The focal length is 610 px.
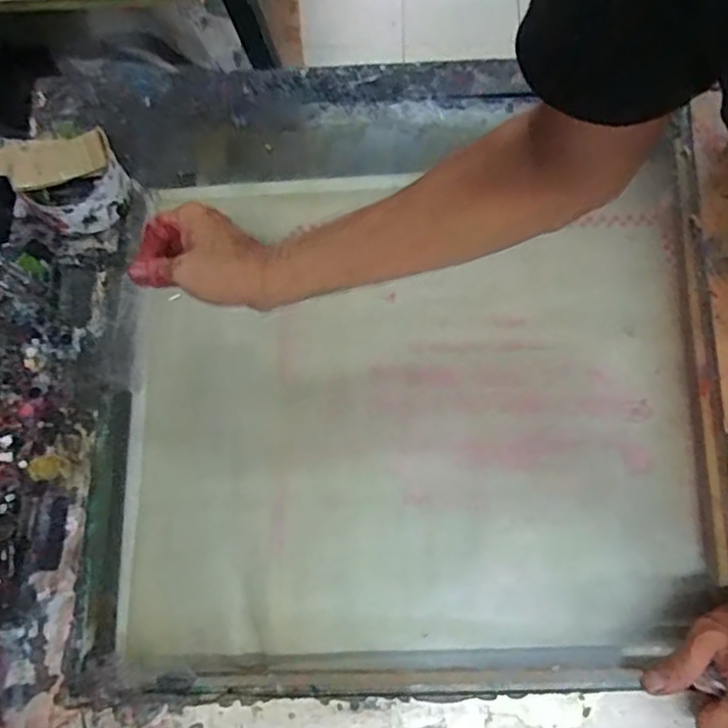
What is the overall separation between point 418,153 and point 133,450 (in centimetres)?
38.1

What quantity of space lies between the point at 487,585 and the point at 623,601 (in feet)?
0.372

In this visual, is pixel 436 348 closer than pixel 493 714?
No

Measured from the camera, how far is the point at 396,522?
521mm

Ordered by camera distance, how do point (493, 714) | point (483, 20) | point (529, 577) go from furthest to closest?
point (483, 20), point (529, 577), point (493, 714)

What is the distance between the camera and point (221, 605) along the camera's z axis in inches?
20.88

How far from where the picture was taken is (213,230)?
48.3 cm

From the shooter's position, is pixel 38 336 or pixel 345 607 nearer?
pixel 345 607

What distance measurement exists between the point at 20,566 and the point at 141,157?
1.242 ft

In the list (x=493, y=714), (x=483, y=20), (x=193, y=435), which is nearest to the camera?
(x=493, y=714)

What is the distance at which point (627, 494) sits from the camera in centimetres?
49.6

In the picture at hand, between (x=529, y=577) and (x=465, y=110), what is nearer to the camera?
(x=529, y=577)

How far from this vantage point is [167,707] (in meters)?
0.479

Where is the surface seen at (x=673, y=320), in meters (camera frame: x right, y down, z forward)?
(0.285, -0.040, 0.528)

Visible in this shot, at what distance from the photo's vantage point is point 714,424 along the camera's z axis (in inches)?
18.81

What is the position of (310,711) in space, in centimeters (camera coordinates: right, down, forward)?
(-3.9, 26.7, 46.5)

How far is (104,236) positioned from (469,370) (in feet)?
1.168

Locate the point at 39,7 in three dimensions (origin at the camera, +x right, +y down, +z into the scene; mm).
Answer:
(-377, -420, 785)

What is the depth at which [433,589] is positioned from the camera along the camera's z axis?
1.658 ft

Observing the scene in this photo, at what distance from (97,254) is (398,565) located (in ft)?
1.281

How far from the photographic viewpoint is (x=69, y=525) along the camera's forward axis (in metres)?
0.525

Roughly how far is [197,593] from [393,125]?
46.3 cm

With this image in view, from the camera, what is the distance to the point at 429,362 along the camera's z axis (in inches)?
21.07
